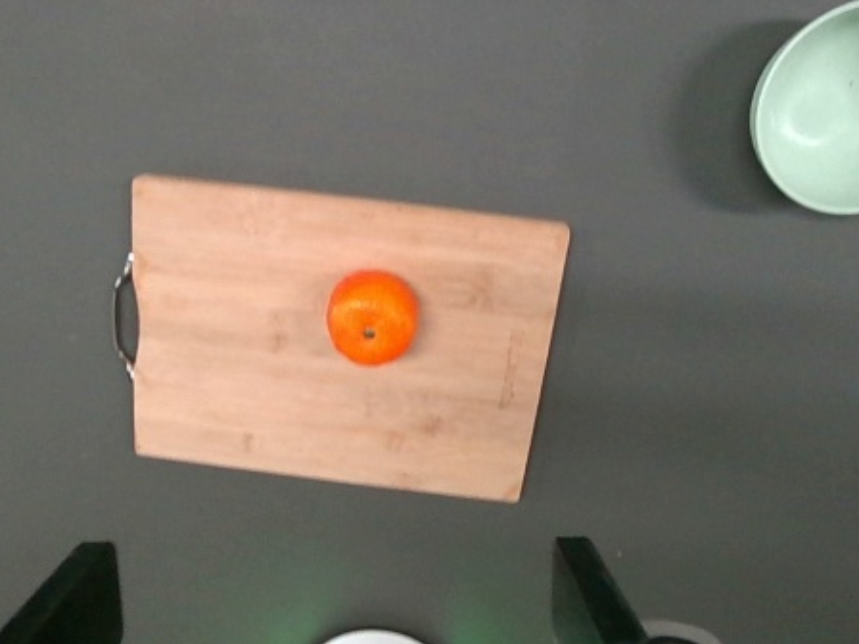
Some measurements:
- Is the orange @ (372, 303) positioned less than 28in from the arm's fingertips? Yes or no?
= Yes.
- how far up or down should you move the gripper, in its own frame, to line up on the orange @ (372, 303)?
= 1.3in up.
